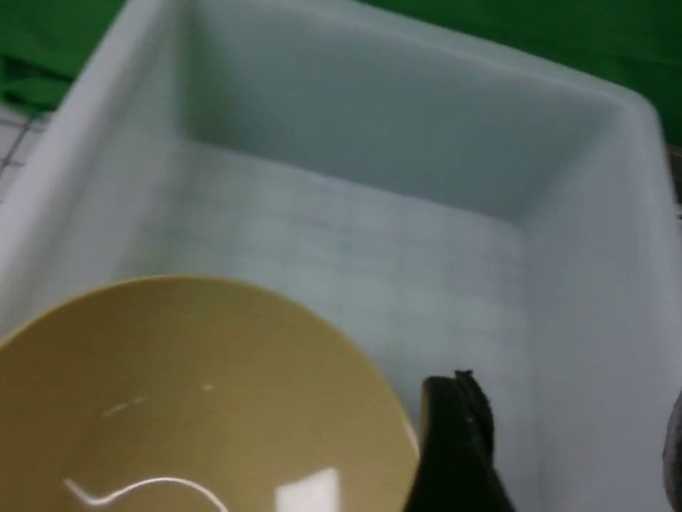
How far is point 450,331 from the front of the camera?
0.524 meters

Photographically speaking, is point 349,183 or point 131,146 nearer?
point 131,146

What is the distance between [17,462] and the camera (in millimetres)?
270

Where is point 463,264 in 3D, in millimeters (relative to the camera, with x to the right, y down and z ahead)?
(109, 7, 570)

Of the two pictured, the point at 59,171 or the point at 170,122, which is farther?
the point at 170,122

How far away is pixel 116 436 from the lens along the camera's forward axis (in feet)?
1.037

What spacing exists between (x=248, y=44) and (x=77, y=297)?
28.6cm

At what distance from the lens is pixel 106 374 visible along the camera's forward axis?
309 millimetres

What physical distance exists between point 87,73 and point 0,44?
0.235 m

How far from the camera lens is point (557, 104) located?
514 mm

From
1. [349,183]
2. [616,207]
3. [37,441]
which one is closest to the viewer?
[37,441]

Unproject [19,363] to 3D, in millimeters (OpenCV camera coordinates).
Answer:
(-134, 45, 267)

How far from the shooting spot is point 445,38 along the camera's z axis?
1.652 ft

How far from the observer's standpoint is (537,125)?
53.1cm

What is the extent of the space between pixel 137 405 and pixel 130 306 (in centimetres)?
5.4

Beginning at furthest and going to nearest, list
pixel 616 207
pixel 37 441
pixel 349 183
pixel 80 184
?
pixel 349 183 > pixel 616 207 > pixel 80 184 > pixel 37 441

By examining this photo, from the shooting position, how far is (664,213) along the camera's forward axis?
1.462 feet

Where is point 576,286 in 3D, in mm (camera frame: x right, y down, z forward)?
(181, 24, 497)

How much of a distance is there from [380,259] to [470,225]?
0.105m

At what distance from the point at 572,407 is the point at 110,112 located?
1.202 ft

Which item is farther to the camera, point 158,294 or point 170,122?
point 170,122

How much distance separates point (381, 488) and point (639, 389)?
18.0 cm

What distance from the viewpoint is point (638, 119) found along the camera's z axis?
50.4cm
